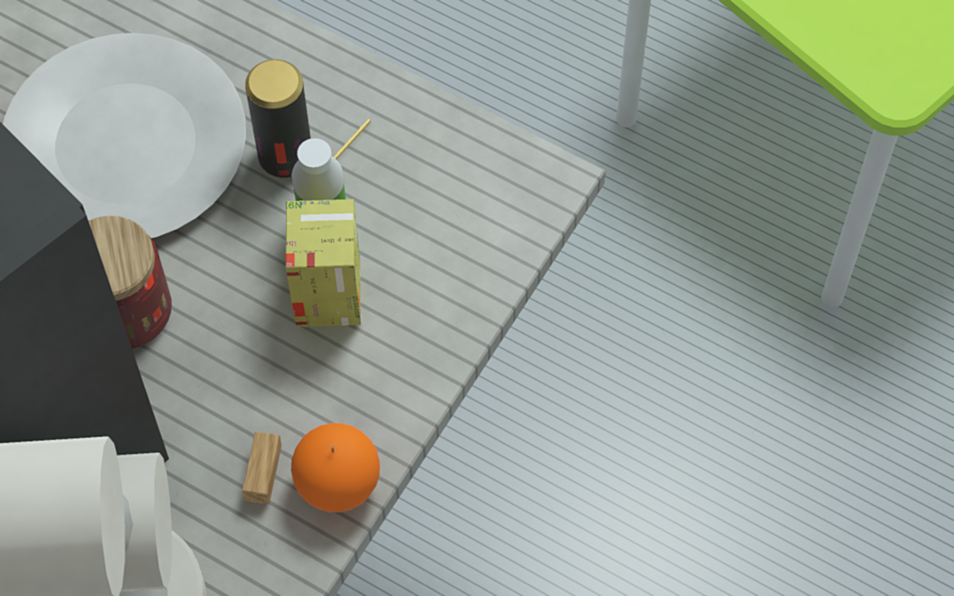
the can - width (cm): 5
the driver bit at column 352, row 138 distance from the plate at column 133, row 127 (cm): 21
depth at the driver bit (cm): 205
